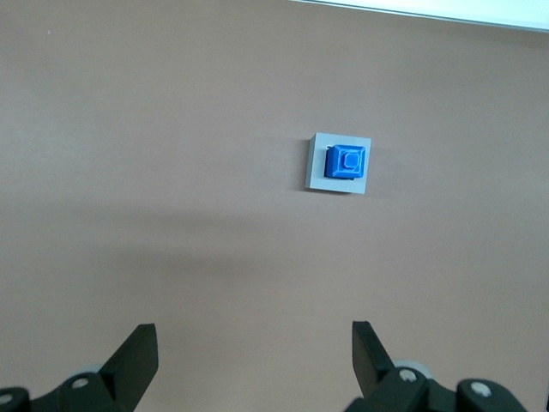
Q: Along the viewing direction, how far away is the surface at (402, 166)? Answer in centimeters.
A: Maybe 61.9 centimeters.
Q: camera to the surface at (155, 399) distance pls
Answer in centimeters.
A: Estimated at 62.0 centimeters.
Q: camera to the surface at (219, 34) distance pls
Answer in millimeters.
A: Close to 597 millimeters.
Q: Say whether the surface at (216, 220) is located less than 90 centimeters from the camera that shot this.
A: yes
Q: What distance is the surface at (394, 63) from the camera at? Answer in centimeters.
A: Roughly 61.1 centimeters.
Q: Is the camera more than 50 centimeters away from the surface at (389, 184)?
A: yes
